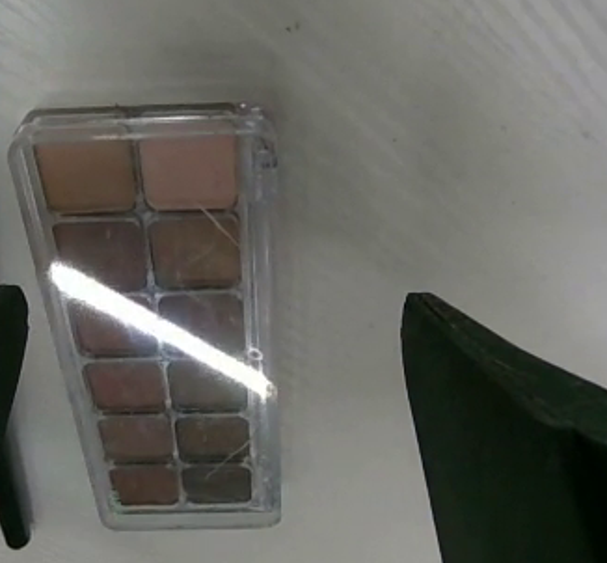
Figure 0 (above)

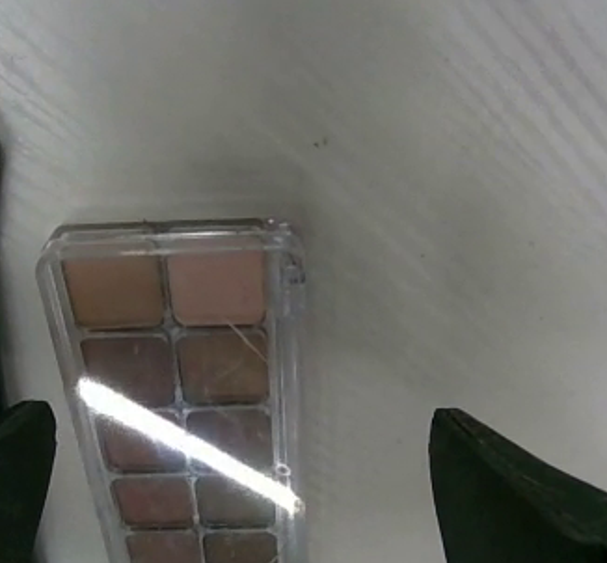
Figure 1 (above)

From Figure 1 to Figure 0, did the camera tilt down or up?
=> down
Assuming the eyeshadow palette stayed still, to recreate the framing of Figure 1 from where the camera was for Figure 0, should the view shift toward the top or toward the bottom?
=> toward the top
